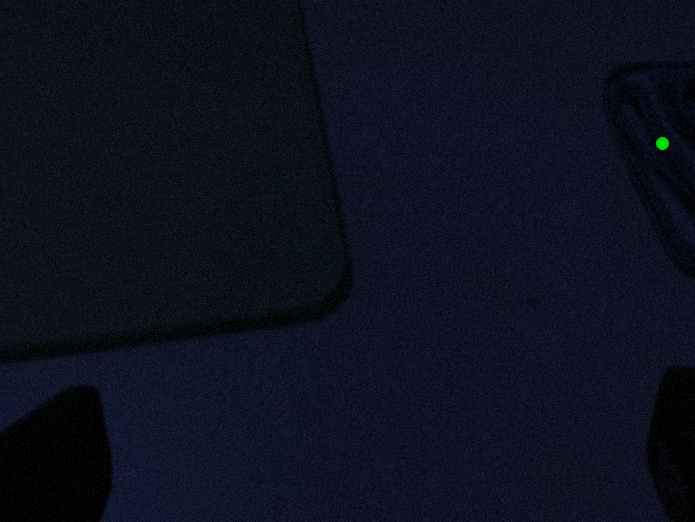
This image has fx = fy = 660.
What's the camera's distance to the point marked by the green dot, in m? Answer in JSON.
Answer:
{"result_m": 0.421}
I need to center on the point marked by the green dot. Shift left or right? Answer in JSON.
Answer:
{"result": "right"}
